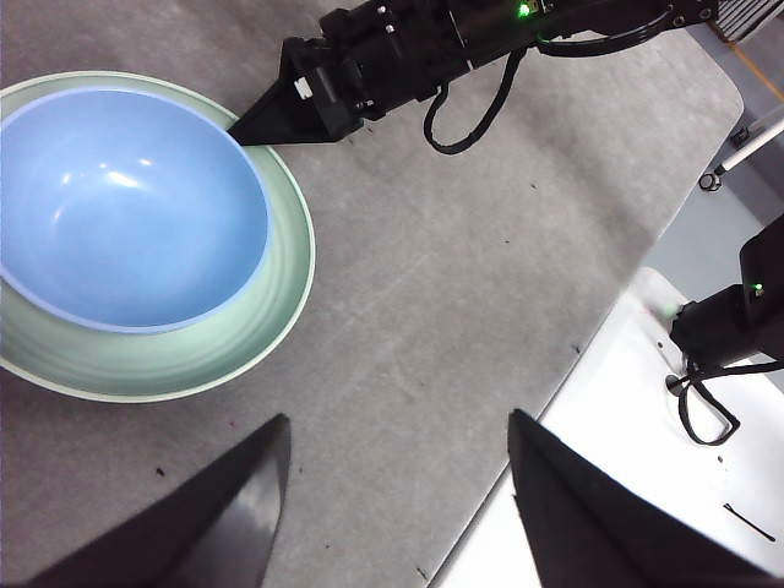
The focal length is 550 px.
How far to go forward till I'm level with the blue bowl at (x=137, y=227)?
Options: 51.6 cm | 20.9 cm | 32.8 cm
20.9 cm
How far from the tips of my gripper is the green plate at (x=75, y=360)?
Options: 21.7 cm | 14.2 cm | 50.6 cm | 33.1 cm
21.7 cm
